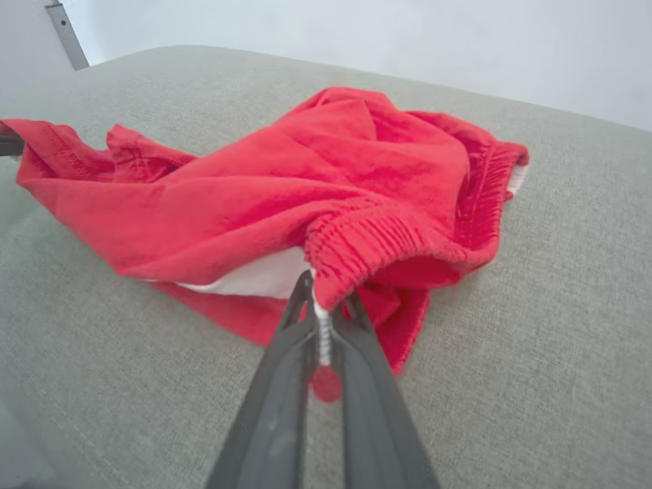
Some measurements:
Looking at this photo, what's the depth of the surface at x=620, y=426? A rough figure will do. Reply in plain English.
The depth is 12 centimeters.
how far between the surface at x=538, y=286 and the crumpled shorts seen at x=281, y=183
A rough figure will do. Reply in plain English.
Close to 14 centimeters.
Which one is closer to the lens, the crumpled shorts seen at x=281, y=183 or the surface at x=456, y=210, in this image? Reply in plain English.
The crumpled shorts seen at x=281, y=183 is the nearer one.
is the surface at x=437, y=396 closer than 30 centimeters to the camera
Yes
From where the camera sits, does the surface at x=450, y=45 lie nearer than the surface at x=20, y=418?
No
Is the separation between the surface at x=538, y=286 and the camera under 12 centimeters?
No
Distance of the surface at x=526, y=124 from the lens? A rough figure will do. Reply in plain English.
Its depth is about 30 centimeters.
